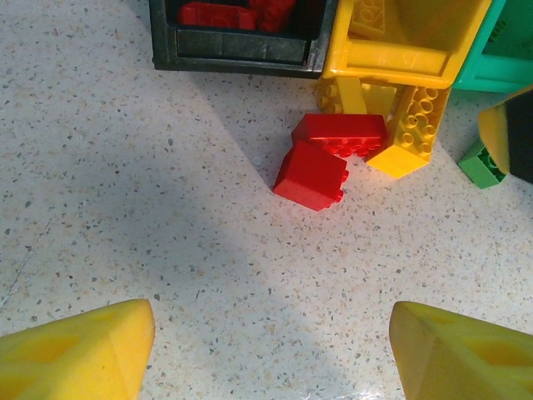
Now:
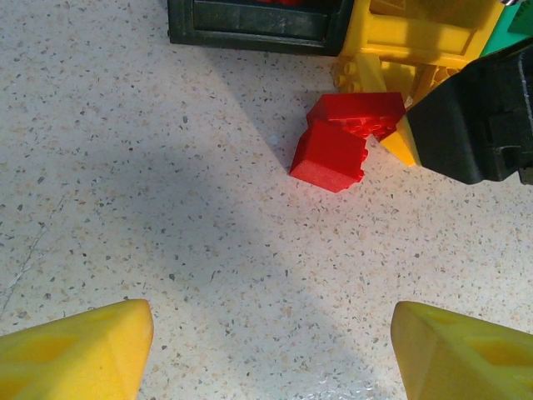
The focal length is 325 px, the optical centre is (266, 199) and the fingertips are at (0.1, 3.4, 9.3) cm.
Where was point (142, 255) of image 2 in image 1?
[128, 276]
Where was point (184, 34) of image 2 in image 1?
[168, 61]
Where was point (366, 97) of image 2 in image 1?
[347, 118]
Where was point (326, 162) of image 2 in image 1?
[307, 181]
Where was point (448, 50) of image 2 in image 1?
[426, 71]
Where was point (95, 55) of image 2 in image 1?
[82, 80]
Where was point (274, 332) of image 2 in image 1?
[257, 350]
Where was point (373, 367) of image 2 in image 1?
[355, 383]
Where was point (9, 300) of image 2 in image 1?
out of view
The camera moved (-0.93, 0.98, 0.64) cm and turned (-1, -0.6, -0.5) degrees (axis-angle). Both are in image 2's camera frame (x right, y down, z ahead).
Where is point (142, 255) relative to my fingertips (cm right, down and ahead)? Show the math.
Same point in image 1: (128, 276)
Lens distortion: small
Corrected for the turn = (128, 276) rotated by (1, 0.6, 0.5) degrees = (132, 269)
Parallax in y = 269 - 255 = 14 px
Pixels from centre = 269 - 199 = 70 px
Depth = (focal length × move down - pixels from centre × move ahead) / parallax = (325 × 0.98 - 70 × 0.64) / 14 = (318.5 - 44.8) / 14 = 273.7 / 14 = 19.6 cm
Right of the camera = (x - centre x) × depth / focal length = (142 - 266) × 19.6 / 325 = -7.5 cm
Down from the camera = (y - centre y) × depth / focal length = (255 - 199) × 19.6 / 325 = 3.4 cm
Offset = (right, down, depth) - fingertips = (-7.5, 3.4, 19.6) - (0.1, 3.4, 9.3) = (-7.6, 0.0, 10.3) cm
Would closing now pinch that exact spot? no
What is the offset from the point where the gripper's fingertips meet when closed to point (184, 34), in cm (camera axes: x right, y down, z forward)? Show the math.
Same point in image 1: (168, 61)
Lens distortion: small
Corrected for the turn = (168, 61) rotated by (1, 0.6, 0.5) degrees = (172, 54)
Parallax in y = 54 - 34 = 20 px
Pixels from centre = 54 - 199 = -145 px
Depth = (focal length × move down - pixels from centre × move ahead) / parallax = (325 × 0.98 - (-145) × 0.64) / 20 = (318.5 - (-92.8)) / 20 = 411.3 / 20 = 20.6 cm
Right of the camera = (x - centre x) × depth / focal length = (184 - 266) × 20.6 / 325 = -5.2 cm
Down from the camera = (y - centre y) × depth / focal length = (34 - 199) × 20.6 / 325 = -10.5 cm
Offset = (right, down, depth) - fingertips = (-5.2, -10.5, 20.6) - (0.1, 3.4, 9.3) = (-5.3, -13.9, 11.3) cm
Would closing now pinch that exact spot? no
